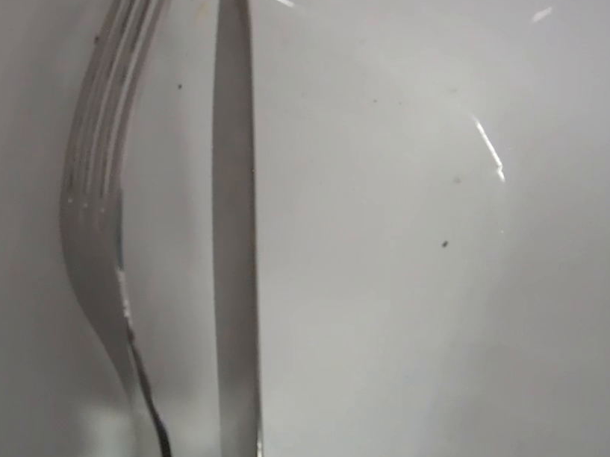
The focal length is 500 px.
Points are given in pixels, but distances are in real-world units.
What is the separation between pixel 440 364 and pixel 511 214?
0.136 ft

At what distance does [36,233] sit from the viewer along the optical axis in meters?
0.084

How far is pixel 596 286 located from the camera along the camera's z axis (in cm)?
13.9

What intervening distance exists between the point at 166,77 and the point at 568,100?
101mm

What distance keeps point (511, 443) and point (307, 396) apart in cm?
5.3

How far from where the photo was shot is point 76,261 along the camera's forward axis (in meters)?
0.090

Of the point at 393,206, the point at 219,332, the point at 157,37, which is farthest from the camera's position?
the point at 393,206

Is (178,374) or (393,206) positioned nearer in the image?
(178,374)

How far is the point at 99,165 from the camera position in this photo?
0.089 metres

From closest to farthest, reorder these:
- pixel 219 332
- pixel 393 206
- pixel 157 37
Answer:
pixel 157 37 → pixel 219 332 → pixel 393 206

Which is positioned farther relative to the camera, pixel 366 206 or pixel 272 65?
pixel 366 206

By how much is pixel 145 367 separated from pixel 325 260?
0.157 feet

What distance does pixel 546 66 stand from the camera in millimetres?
145

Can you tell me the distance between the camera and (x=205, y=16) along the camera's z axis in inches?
3.78

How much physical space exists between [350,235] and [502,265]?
0.046m

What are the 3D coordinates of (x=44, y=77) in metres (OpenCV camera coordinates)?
(-0.046, -0.026, 0.081)

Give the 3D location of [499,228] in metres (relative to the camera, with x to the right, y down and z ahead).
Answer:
(0.047, 0.000, 0.150)

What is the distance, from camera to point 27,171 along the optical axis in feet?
0.269

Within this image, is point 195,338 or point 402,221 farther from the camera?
point 402,221

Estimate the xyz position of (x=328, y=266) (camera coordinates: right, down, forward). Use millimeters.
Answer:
(4, 8, 126)

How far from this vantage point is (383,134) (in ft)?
0.417

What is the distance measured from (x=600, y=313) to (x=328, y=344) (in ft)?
0.198

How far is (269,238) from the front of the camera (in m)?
0.115
